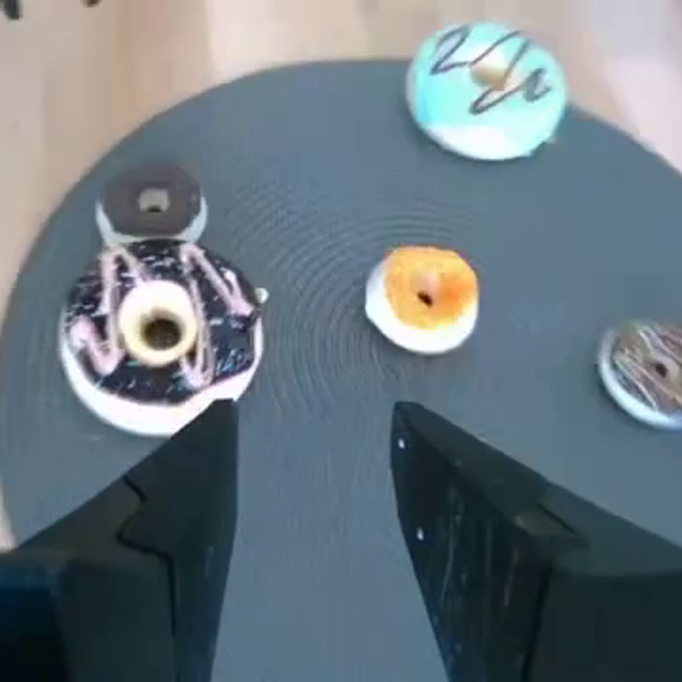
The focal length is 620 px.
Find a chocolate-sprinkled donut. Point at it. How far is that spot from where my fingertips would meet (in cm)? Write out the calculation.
Where the fingertips would meet: pixel (319, 445), depth ≈ 10.9 cm
Chocolate-sprinkled donut: pixel (660, 372), depth ≈ 26.2 cm
Forward = object depth - fingertip depth = 26.2 - 10.9 = 15.3 cm
Right of the fingertips ≈ 16.0 cm
Down from the fingertips ≈ -0.5 cm
Distance = √(forward² + right² + down²) = √(15.3² + 16.0² + (-0.5)²) = 22.1 cm
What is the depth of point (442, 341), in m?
0.26
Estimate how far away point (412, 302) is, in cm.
26.2
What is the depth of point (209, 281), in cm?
24.9
